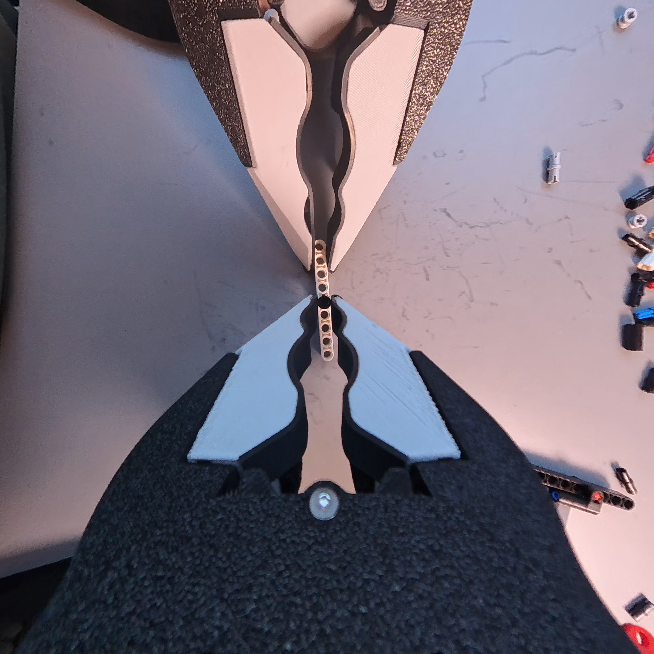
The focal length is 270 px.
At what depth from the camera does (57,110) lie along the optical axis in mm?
163

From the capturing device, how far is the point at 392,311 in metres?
0.17

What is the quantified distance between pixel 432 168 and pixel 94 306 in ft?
0.73

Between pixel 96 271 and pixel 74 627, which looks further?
pixel 96 271

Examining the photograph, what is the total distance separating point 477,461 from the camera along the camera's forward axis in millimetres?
63

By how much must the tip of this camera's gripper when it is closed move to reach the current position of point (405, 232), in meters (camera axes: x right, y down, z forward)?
(0.048, -0.043, 0.015)

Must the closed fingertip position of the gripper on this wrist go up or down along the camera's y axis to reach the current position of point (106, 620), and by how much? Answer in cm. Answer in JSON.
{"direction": "down", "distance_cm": 5.6}

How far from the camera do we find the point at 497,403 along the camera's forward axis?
0.17 m

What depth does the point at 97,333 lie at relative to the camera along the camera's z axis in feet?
0.56

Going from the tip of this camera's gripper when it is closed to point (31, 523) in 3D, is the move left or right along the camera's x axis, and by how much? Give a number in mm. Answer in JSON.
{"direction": "left", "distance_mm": 194}

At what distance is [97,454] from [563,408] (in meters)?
0.30

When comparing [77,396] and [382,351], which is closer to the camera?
[382,351]

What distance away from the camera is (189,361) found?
173 millimetres

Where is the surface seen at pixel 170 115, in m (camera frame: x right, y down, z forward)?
(-0.093, -0.126, 0.163)

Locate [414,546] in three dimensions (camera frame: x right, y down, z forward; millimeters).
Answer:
(15, 37, 46)

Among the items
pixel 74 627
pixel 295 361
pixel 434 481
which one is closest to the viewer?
pixel 74 627

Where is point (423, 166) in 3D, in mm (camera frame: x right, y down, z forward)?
(58, -97, 165)

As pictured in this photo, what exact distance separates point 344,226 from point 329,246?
1.5 centimetres

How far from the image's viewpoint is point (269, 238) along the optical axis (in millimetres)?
168

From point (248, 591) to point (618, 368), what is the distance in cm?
23.4

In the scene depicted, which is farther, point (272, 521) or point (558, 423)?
point (558, 423)

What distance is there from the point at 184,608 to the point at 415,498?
4.1 cm

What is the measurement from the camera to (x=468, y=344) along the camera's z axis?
17.1cm

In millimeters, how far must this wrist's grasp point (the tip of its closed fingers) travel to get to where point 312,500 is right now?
110

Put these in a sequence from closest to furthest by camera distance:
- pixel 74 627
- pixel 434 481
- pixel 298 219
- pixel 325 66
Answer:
pixel 74 627 → pixel 434 481 → pixel 298 219 → pixel 325 66

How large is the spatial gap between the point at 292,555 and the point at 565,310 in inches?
7.98

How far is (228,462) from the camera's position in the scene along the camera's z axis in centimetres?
6.3
